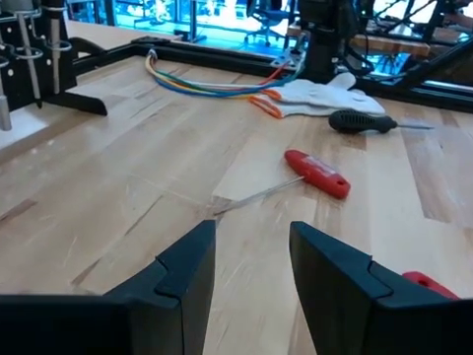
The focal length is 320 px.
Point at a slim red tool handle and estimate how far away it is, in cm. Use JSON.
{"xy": [320, 176], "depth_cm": 29.5}
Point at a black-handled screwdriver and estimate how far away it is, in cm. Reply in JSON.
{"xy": [351, 122], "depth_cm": 39.7}
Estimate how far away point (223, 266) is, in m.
0.214
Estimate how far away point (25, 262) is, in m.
0.205
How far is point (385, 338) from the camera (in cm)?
5.3
